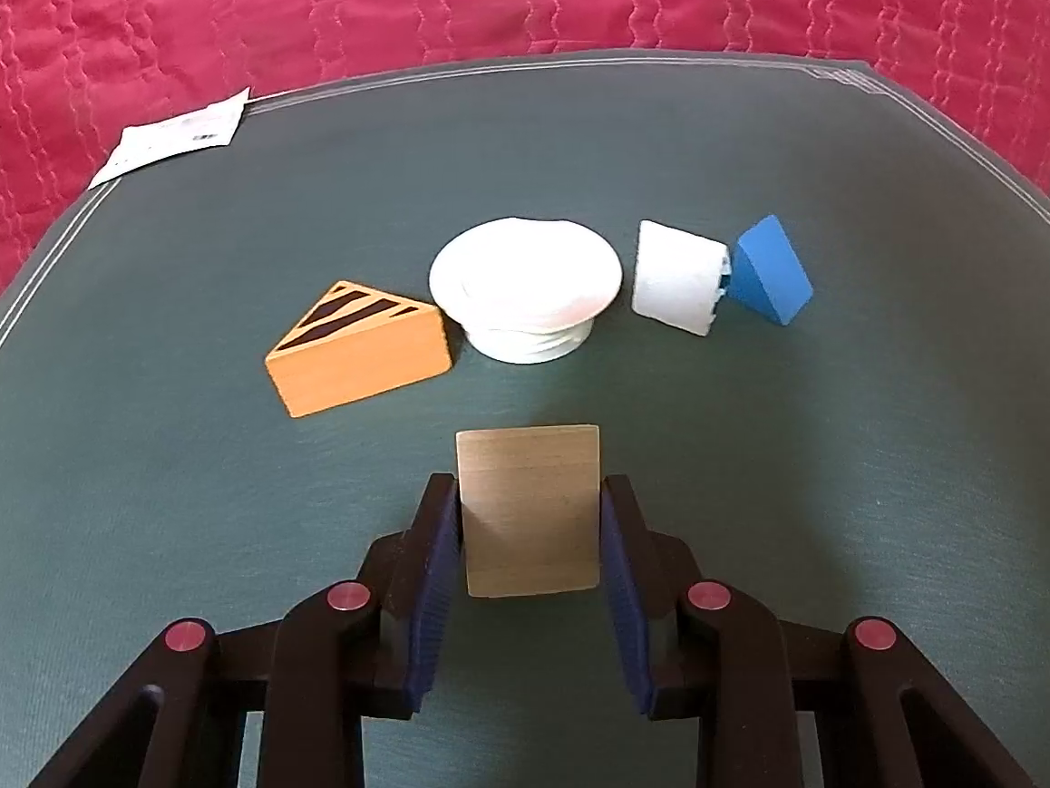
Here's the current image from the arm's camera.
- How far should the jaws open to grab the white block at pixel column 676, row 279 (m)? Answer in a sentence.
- A grasp on the white block at pixel column 676, row 279 requires a jaw opening of about 0.032 metres.
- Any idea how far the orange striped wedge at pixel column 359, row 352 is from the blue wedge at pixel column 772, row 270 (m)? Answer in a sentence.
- Measured in 3D, the distance from the orange striped wedge at pixel column 359, row 352 to the blue wedge at pixel column 772, row 270 is 0.154 metres.
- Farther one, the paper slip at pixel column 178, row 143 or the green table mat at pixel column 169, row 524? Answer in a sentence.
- Ranking the paper slip at pixel column 178, row 143 and the green table mat at pixel column 169, row 524 by depth, the farther comes out as the paper slip.
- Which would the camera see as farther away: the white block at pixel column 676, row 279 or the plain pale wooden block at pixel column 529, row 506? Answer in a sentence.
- Comparing the white block at pixel column 676, row 279 with the plain pale wooden block at pixel column 529, row 506, the object at greater depth is the white block.
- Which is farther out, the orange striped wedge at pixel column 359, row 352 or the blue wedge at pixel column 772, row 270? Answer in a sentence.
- Out of the orange striped wedge at pixel column 359, row 352 and the blue wedge at pixel column 772, row 270, the one further from the camera is the blue wedge.
